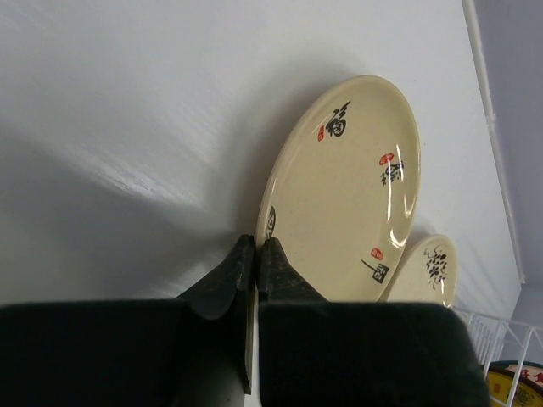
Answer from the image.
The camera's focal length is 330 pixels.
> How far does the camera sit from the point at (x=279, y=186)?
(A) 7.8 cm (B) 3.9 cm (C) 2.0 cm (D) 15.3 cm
(D) 15.3 cm
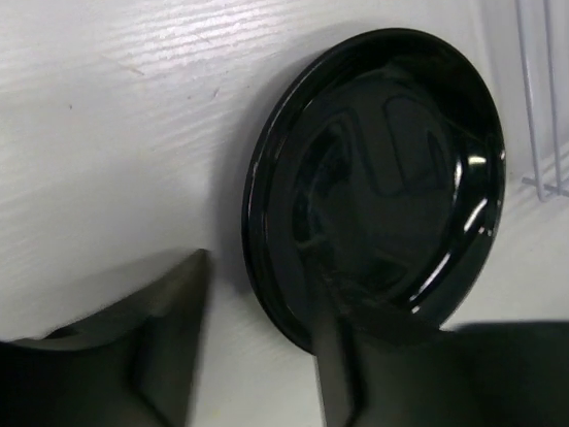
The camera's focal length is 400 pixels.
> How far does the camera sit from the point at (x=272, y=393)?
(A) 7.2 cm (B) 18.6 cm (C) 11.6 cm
(B) 18.6 cm
